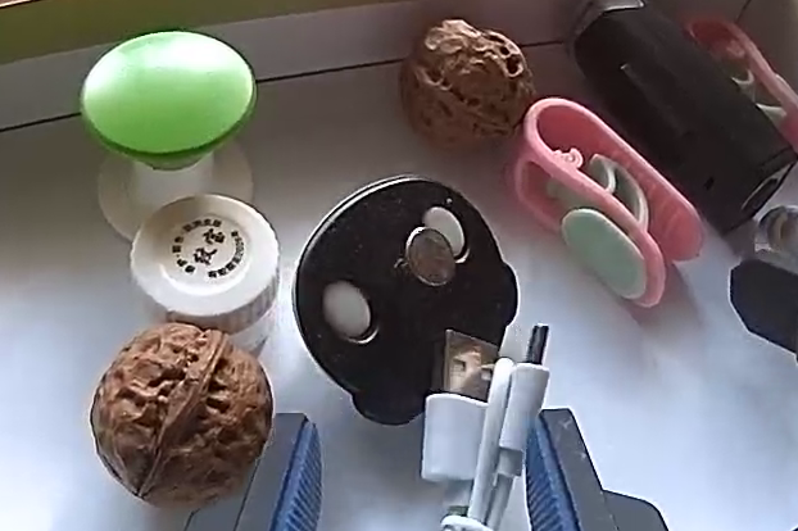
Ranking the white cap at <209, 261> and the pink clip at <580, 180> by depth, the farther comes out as the pink clip.
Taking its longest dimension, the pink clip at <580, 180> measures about 4.2 cm.
